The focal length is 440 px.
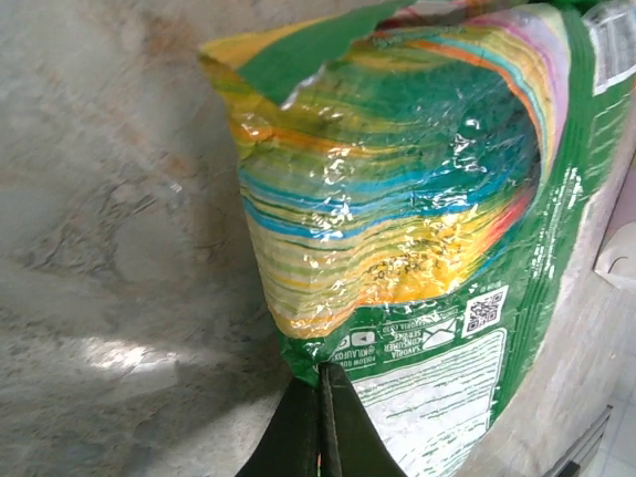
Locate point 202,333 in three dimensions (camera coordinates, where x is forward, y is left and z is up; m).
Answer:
(0.082, 0.022, -0.018)

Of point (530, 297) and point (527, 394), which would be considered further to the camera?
point (527, 394)

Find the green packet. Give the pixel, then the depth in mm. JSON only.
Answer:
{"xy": [404, 192], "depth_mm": 73}

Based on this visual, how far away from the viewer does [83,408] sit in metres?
0.069

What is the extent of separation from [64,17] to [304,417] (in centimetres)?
6.6

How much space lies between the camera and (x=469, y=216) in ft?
0.271

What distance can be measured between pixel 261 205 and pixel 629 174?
32.0cm

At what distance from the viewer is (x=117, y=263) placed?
0.218 feet

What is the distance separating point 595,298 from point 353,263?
0.336m

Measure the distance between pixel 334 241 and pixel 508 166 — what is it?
39mm

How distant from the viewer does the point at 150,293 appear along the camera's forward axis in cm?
7.2

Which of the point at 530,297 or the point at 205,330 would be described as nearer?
the point at 205,330

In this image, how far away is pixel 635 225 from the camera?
0.922 ft

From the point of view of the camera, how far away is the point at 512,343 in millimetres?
115

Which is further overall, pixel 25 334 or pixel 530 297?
pixel 530 297

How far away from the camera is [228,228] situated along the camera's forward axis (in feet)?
0.260

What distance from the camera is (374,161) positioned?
6.4cm

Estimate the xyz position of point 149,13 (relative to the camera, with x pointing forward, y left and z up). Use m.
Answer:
(0.060, 0.024, 0.032)
